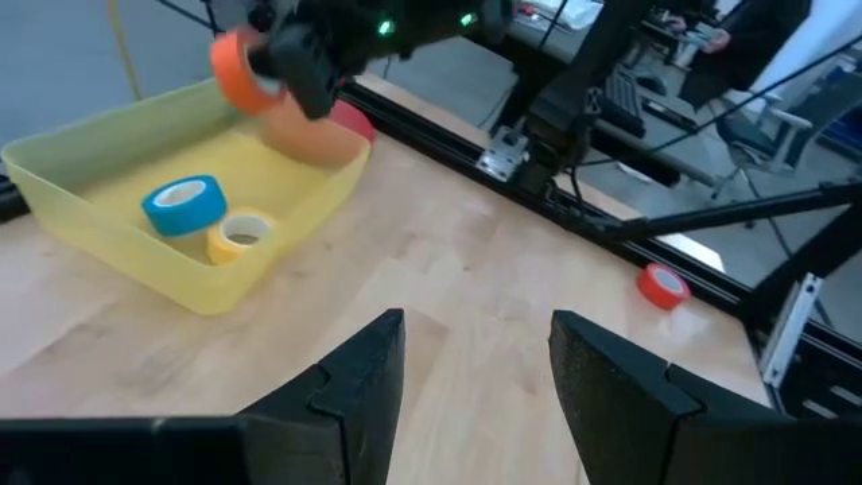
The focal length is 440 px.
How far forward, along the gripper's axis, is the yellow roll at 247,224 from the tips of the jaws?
0.277 metres
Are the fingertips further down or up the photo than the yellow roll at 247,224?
Down
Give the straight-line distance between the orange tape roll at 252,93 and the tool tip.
0.270 metres
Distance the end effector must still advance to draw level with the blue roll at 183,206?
0.245 metres
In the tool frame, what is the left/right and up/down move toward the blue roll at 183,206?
Left 0.215 metres, down 0.034 metres
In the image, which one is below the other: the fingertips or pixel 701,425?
Pixel 701,425
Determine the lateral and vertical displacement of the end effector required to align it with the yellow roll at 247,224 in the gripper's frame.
Left 0.179 metres, down 0.059 metres
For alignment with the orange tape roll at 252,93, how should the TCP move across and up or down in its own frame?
Left 0.138 metres, up 0.053 metres
